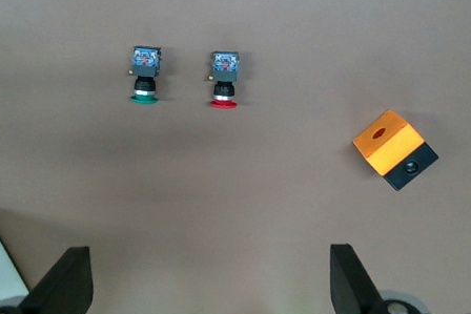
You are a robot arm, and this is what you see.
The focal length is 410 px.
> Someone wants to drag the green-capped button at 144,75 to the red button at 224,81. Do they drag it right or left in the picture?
right
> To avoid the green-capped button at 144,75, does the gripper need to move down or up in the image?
down
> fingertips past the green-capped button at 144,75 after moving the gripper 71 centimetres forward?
yes
